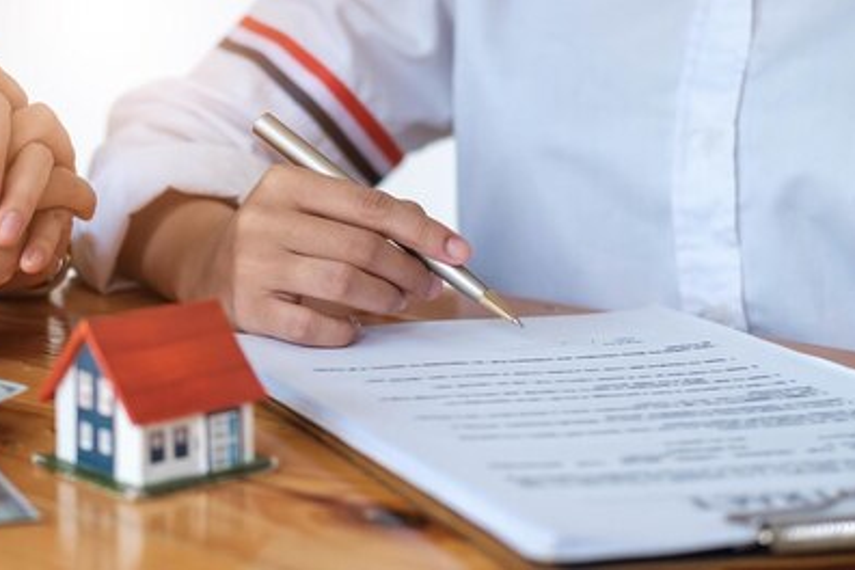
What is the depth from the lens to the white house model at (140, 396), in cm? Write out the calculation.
Opposite edges: (42, 393), (263, 393)
Actual size across the view ≈ 8.4 cm
Size in the image = 263 - 42 = 221 px
Focal length ≈ 1530 px
Depth = focal length × actual size / size in the image = 1530 × 8.4 / 221 = 58.2 cm
